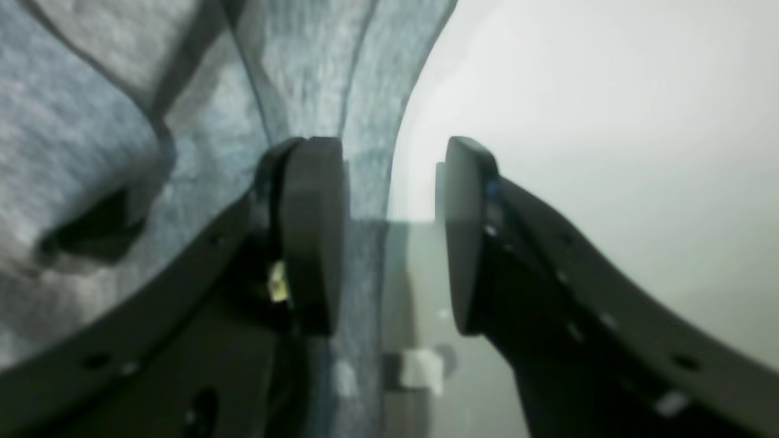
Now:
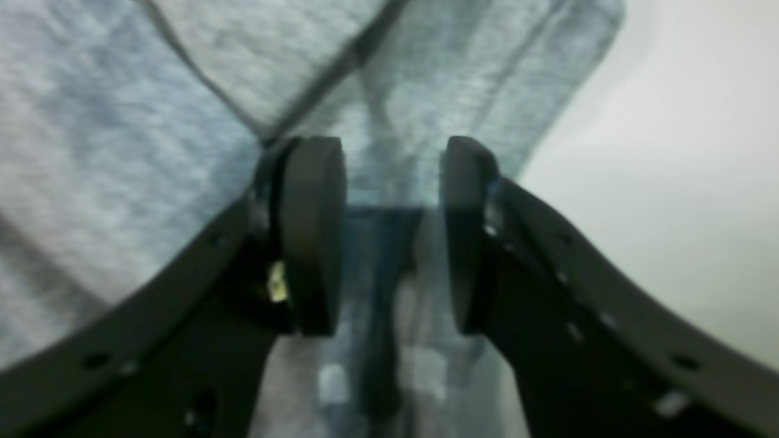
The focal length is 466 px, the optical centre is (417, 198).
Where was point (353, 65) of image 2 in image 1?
[223, 24]
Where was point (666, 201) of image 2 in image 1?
[546, 134]
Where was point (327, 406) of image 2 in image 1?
hidden
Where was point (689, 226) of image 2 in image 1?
[571, 157]
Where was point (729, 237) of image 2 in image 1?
[611, 164]
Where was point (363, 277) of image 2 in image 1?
hidden
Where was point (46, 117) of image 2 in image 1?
out of view
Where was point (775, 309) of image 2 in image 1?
[665, 230]
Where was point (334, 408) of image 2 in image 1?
hidden
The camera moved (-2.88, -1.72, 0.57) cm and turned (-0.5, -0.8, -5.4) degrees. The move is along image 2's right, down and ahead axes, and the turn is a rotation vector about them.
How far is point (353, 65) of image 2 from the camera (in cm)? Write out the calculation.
Match in image 1: (223, 24)
Lens distortion: small
Corrected for the turn = (223, 24) rotated by (0.5, 0.8, 5.4) degrees = (247, 3)
Shift in x = 247 - 353 = -106 px
Pixels from centre = 247 - 417 = -170 px
Depth = (focal length · move right - pixels from centre · move ahead) / shift = (466 · (-2.88) - (-170) · 0.57) / (-106) = (-1342.08 - (-96.9)) / (-106) = -1245.18 / (-106) = 11.7 cm
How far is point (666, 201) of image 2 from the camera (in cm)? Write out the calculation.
Match in image 1: (546, 134)
Lens distortion: small
Corrected for the turn = (546, 134) rotated by (0.5, 0.8, 5.4) degrees = (559, 142)
Shift in x = 559 - 666 = -107 px
Pixels from centre = 559 - 417 = 142 px
Depth = (focal length · move right - pixels from centre · move ahead) / shift = (466 · (-2.88) - 142 · 0.57) / (-107) = (-1342.08 - 80.94) / (-107) = -1423.02 / (-107) = 13.3 cm
